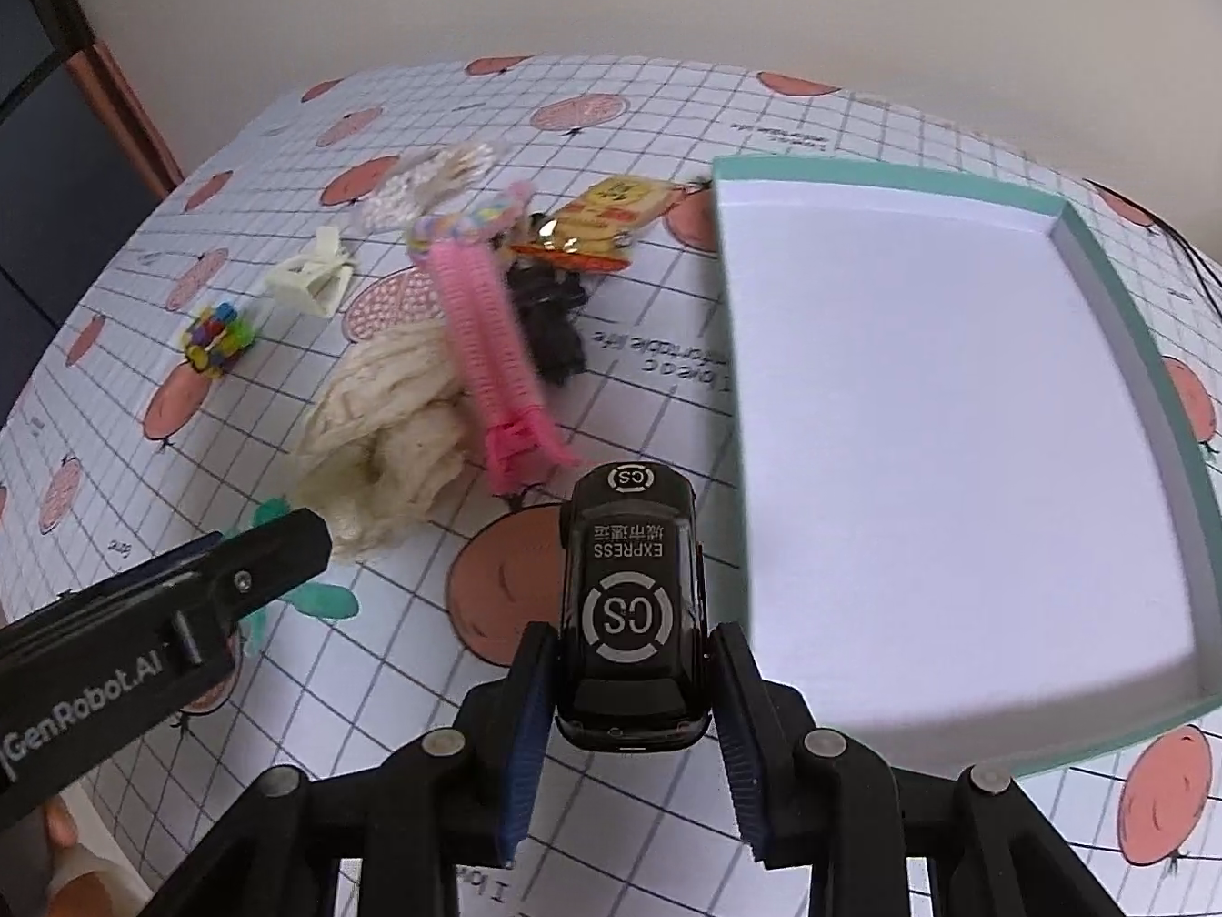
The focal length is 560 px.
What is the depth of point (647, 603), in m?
0.11
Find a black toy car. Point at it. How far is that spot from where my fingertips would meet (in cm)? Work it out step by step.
Where the fingertips would meet: pixel (630, 645), depth ≈ 12.9 cm
Black toy car: pixel (634, 615), depth ≈ 10.5 cm
Forward = object depth - fingertip depth = 10.5 - 12.9 = -2.4 cm
Right of the fingertips ≈ 0.1 cm
Down from the fingertips ≈ -1.3 cm
Total distance = √(forward² + right² + down²) = √((-2.4)² + 0.1² + (-1.3)²) = 2.7 cm
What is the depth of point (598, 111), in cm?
34.8
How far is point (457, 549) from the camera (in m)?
0.21
